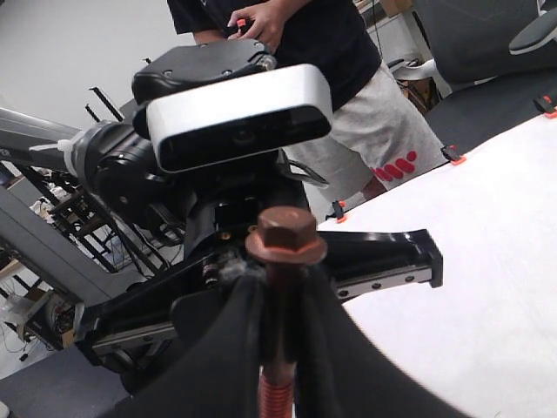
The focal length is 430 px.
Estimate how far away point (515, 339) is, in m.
0.37
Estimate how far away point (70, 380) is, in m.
0.82
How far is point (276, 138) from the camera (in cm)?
18.0
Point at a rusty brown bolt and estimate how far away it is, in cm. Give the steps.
Location: (287, 239)
Endpoints: (249, 235), (318, 235)
Apparent size = 318 − 249 = 69 px
True size ≈ 1.7 cm
Depth = focal length × true size ÷ apparent size = 430 × 1.7 ÷ 69 = 10.6 cm
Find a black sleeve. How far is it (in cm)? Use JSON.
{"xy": [190, 23], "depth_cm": 90.6}
